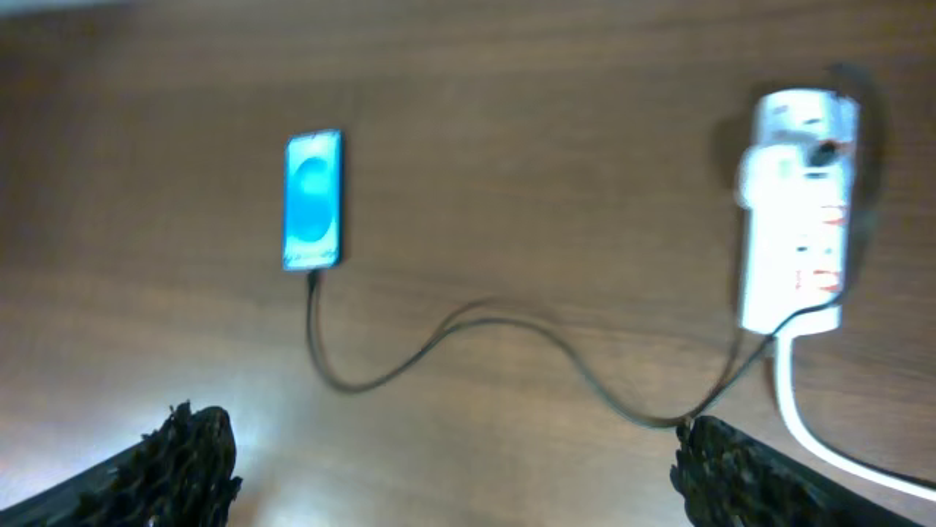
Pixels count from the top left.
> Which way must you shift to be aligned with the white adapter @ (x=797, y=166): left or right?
right
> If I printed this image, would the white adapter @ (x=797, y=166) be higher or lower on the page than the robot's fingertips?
higher
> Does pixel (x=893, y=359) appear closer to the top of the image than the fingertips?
yes
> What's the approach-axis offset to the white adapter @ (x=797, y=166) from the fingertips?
0.293 meters
